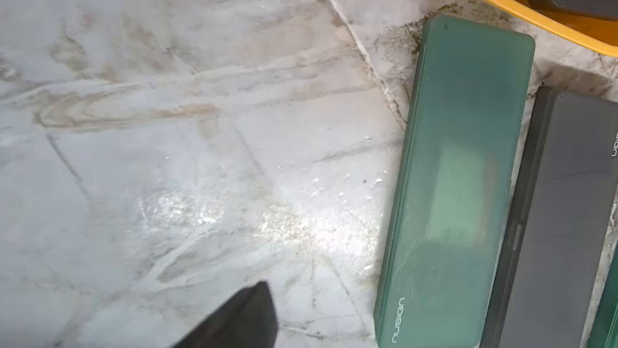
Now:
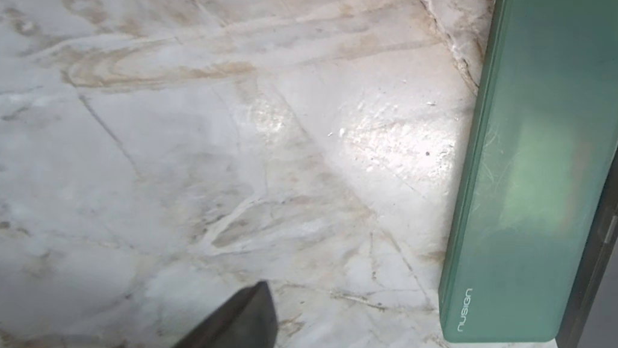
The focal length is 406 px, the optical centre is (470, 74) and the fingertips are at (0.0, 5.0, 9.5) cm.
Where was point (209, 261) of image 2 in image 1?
[152, 297]
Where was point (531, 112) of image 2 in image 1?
[448, 141]
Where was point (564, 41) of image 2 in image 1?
[469, 83]
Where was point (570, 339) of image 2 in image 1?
[492, 344]
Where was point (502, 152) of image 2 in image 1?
[427, 173]
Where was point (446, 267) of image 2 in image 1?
[381, 286]
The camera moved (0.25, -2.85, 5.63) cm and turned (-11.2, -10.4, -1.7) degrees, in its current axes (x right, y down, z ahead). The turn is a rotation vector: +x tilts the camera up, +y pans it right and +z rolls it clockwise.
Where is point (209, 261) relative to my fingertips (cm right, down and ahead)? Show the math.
Match in image 1: (152, 297)
Lens distortion: small
Corrected for the turn = (152, 297) rotated by (11.2, 10.4, 1.7) degrees = (271, 178)
Shift in y = 178 - 261 = -83 px
Pixels from centre = 178 - 74 = 104 px
Depth = (focal length * move down - pixels from centre * move ahead) / shift = (406 * (-2.85) - 104 * 5.63) / (-83) = (-1157.1 - 585.52) / (-83) = -1742.62 / (-83) = 21.0 cm
Right of the camera: about -13.5 cm
Down from the camera: about 9.0 cm
Offset = (right, down, depth) - fingertips = (-13.5, 9.0, 21.0) - (0.0, 5.0, 9.5) = (-13.5, 4.0, 11.5) cm
If I closed now, would that point be between the fingertips? no
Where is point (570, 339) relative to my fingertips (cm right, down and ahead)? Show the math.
Match in image 1: (492, 344)
Lens distortion: small
Corrected for the turn = (492, 344) rotated by (11.2, 10.4, 1.7) degrees = (555, 248)
Shift in y = 248 - 339 = -91 px
Pixels from centre = 248 - 74 = 174 px
Depth = (focal length * move down - pixels from centre * move ahead) / shift = (406 * (-2.85) - 174 * 5.63) / (-91) = (-1157.1 - 979.62) / (-91) = -2136.72 / (-91) = 23.5 cm
Right of the camera: about 5.8 cm
Down from the camera: about 14.3 cm
Offset = (right, down, depth) - fingertips = (5.8, 14.3, 23.5) - (0.0, 5.0, 9.5) = (5.8, 9.3, 14.0) cm
If I closed now, would that point be between the fingertips? no
